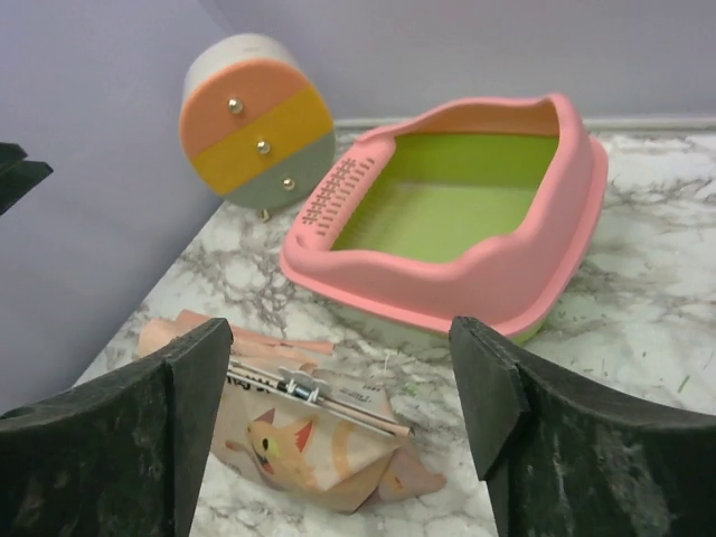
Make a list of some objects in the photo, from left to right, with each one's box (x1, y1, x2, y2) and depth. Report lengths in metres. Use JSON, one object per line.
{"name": "multicolored drawer cylinder", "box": [179, 34, 336, 210], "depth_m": 0.662}
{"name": "pink green litter box", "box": [280, 94, 607, 341], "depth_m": 0.589}

